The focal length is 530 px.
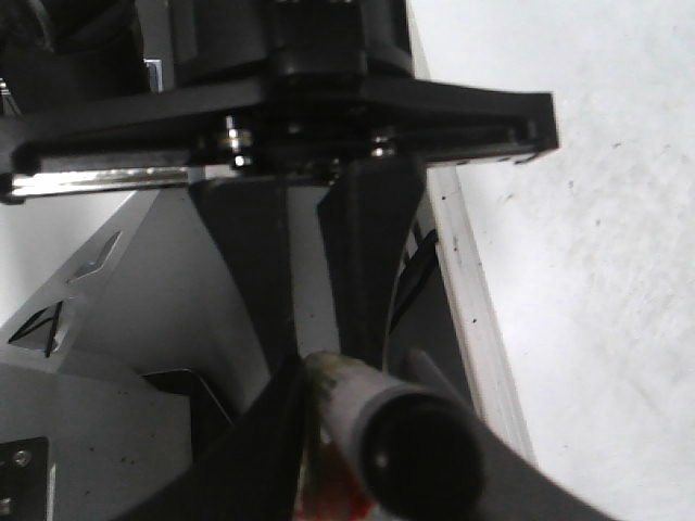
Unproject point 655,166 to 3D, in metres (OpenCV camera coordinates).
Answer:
(0.141, -0.038, 0.249)

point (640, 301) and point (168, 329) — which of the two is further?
point (168, 329)

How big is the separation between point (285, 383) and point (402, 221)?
0.189 ft

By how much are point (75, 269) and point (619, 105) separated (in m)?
0.405

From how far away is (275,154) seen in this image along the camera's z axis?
13.4 centimetres

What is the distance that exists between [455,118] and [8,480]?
1.058ft

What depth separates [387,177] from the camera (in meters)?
0.135

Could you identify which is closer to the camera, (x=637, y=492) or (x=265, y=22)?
(x=265, y=22)

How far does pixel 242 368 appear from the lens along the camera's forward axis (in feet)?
3.508

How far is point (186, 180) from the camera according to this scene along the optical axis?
0.147 metres

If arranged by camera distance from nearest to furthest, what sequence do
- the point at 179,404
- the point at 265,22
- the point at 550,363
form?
the point at 265,22 < the point at 550,363 < the point at 179,404

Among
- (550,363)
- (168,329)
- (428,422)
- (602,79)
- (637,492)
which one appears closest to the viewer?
(428,422)

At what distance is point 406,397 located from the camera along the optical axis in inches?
2.69

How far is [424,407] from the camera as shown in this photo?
68mm

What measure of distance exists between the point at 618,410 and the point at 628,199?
0.097m

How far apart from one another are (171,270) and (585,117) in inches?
33.01

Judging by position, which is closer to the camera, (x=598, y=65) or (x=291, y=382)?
(x=291, y=382)

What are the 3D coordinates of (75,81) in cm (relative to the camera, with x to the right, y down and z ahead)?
(-13.0, -7.9, 25.2)

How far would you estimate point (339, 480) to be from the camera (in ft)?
0.315

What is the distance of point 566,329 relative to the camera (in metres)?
0.255

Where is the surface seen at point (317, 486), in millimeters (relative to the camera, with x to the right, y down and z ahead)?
(-6, 44, 100)

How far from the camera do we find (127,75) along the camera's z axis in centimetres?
26.6
